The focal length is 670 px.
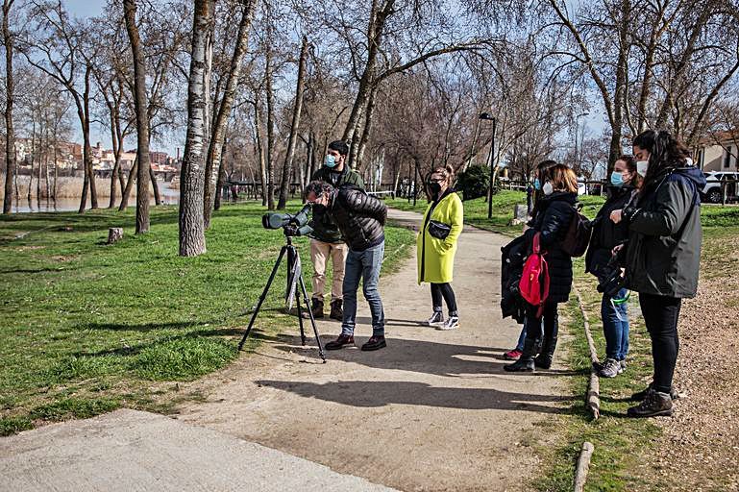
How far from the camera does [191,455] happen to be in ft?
13.6

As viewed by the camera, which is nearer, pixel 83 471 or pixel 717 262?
pixel 83 471

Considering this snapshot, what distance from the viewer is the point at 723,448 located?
4434 millimetres

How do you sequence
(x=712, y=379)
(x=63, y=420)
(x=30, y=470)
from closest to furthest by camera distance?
(x=30, y=470) → (x=63, y=420) → (x=712, y=379)

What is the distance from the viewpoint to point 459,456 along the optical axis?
427 cm

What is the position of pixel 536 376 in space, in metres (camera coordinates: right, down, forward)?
(1.53, 1.19, 6.08)

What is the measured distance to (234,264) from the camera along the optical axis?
43.2 feet

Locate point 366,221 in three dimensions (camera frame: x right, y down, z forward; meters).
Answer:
(-0.03, -0.25, 6.73)

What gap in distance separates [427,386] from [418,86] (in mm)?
19337

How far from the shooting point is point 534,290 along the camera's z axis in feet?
19.6

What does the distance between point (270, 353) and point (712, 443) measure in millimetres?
3975

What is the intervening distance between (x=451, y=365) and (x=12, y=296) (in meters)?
7.24

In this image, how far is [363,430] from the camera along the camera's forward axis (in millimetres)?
4727

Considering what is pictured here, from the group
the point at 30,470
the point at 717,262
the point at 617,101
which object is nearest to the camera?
the point at 30,470

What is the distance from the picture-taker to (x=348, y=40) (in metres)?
20.1

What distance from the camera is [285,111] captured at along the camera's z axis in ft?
154

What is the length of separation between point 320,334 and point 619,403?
3.34 metres

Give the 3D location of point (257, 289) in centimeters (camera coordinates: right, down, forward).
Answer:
(-174, 68, 1031)

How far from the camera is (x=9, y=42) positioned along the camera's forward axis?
31.1 m

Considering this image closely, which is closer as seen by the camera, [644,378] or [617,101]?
[644,378]

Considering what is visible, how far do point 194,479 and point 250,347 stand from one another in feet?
9.80

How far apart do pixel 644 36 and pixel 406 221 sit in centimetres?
1117

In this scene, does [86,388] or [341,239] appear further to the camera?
[341,239]
